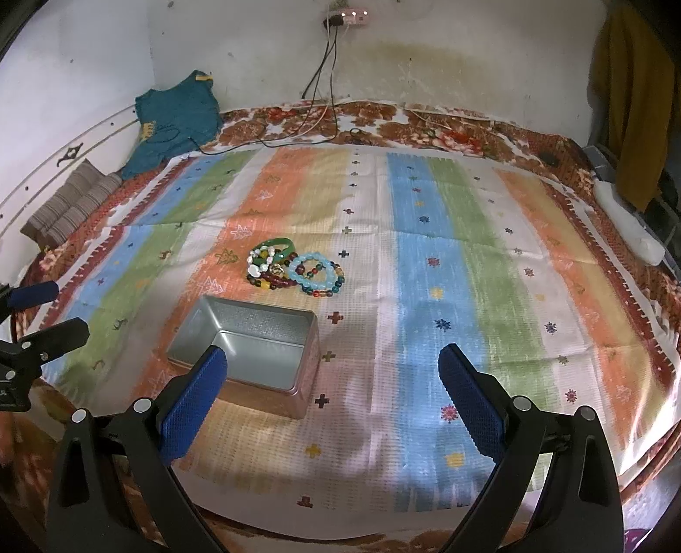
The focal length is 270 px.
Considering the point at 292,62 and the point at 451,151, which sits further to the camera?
the point at 292,62

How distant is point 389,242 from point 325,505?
0.375 meters

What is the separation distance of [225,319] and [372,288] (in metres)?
0.198

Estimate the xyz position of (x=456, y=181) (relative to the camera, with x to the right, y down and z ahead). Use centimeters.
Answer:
(29.4, -23.9, 60.0)

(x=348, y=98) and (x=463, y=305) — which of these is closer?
(x=463, y=305)

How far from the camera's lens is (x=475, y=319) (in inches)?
12.98

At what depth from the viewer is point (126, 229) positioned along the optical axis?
48.4 centimetres

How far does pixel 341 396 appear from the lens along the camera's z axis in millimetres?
259

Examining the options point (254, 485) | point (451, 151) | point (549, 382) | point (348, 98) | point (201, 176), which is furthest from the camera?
point (348, 98)

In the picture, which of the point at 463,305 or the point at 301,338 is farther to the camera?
the point at 463,305

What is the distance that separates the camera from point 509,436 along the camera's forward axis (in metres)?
0.056

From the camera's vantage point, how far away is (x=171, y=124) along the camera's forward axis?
784mm

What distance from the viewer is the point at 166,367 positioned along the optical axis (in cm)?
26.8

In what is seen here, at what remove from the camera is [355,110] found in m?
0.879

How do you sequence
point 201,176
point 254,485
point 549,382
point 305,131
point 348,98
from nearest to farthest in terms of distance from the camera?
point 254,485 < point 549,382 < point 201,176 < point 305,131 < point 348,98

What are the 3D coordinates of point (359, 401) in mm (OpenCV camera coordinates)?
(20, 128, 254)

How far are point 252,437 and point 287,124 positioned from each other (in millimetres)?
963

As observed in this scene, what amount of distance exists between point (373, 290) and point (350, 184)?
30.1 centimetres

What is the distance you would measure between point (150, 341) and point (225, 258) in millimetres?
185

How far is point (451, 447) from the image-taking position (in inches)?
8.39

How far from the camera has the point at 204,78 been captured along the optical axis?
84.8 cm

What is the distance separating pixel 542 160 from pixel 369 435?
41.69 inches

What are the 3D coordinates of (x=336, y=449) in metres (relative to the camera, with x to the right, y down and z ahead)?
(-0.003, 0.164, 0.215)
